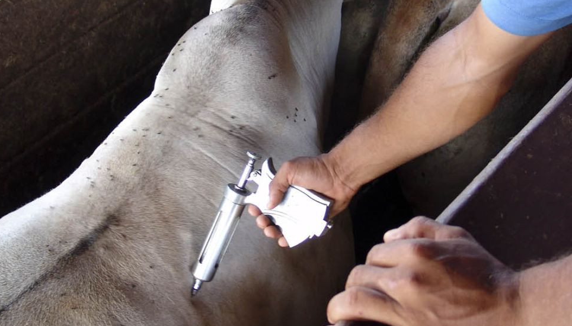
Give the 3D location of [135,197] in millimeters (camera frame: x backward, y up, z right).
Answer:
(-1128, -59, -253)

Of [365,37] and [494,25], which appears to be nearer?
[494,25]

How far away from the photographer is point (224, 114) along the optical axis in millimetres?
1313

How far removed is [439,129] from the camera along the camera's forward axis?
1118mm

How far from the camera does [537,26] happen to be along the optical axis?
38.1 inches

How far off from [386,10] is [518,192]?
1025 mm

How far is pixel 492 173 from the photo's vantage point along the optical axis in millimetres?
889

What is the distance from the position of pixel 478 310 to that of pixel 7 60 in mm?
1231

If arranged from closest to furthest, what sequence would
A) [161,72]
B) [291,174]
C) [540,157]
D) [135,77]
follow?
[540,157] → [291,174] → [161,72] → [135,77]

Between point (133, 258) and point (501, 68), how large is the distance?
665 millimetres

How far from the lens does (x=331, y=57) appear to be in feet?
5.88

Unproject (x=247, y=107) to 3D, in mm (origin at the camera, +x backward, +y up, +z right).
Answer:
(-1342, 111, -77)

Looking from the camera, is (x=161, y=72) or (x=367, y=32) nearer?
(x=161, y=72)

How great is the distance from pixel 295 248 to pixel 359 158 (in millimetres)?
235

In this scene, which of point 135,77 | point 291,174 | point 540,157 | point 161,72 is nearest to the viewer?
point 540,157

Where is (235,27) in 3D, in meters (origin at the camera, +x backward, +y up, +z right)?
(-1.45, 0.29, -0.11)

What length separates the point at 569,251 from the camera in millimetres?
805

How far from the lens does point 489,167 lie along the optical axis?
35.7 inches

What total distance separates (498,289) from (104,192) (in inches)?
27.2

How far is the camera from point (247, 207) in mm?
1191

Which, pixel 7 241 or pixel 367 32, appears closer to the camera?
pixel 7 241

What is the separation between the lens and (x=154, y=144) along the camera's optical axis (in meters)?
1.22

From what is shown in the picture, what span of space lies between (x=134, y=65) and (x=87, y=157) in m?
0.28
